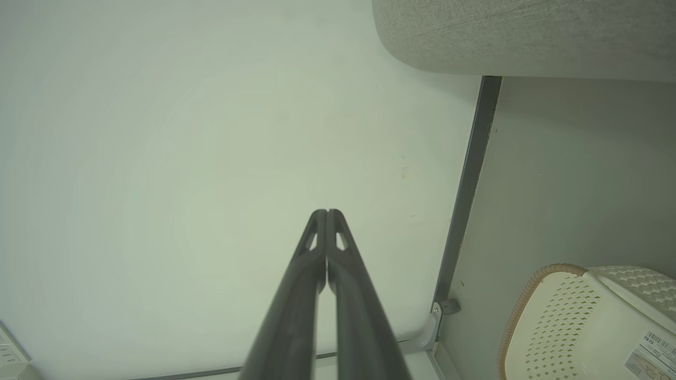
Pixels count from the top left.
For this image, is pixel x=191, y=113 less than 100 cm away from the camera? Write 1 for yes and 0 for no.
1
Between pixel x=253, y=123 and pixel x=264, y=229, what's closest to the camera?
Out of pixel x=253, y=123 and pixel x=264, y=229, closest to the camera is pixel x=253, y=123.
Depth of pixel x=75, y=347 from the viewer?
From the lens, pixel x=75, y=347 is about 72.5 cm away.
What distance separates pixel x=199, y=202 from the camera?
The camera sees pixel x=199, y=202 at a depth of 59.1 cm.
